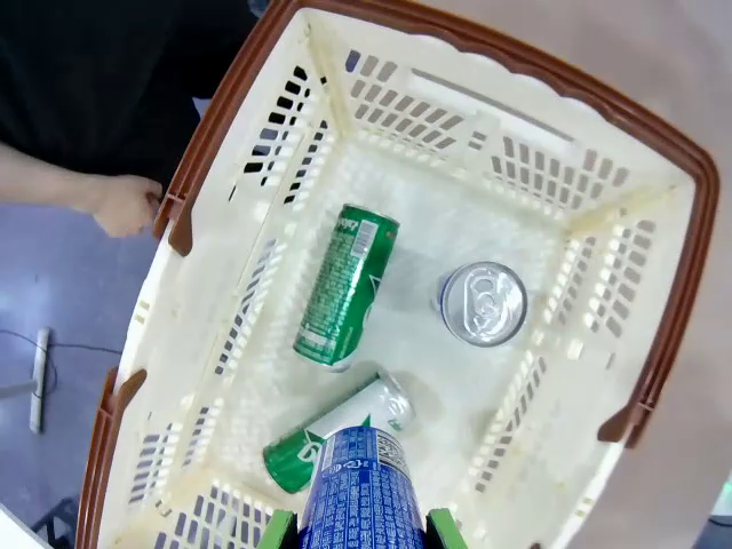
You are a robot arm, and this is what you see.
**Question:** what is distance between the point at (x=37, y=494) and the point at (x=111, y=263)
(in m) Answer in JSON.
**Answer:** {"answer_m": 1.083}

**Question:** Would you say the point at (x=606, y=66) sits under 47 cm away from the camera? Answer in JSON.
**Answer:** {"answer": true}

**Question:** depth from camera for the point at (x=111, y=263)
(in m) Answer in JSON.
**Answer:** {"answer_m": 0.991}

